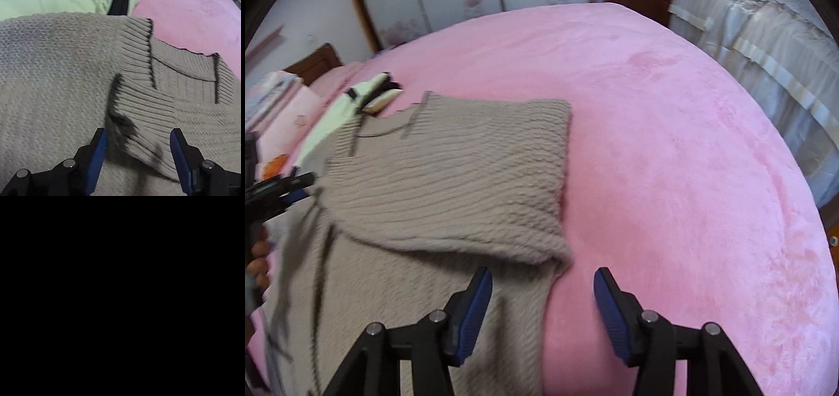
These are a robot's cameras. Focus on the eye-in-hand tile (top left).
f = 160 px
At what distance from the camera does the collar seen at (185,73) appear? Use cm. Approximately 21.4 cm
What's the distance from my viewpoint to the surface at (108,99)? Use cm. Approximately 15.1 cm
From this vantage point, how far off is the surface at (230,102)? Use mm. Approximately 223 mm
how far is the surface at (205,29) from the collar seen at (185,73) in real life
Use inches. Approximately 8.7 in
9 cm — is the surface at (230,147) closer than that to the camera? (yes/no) No
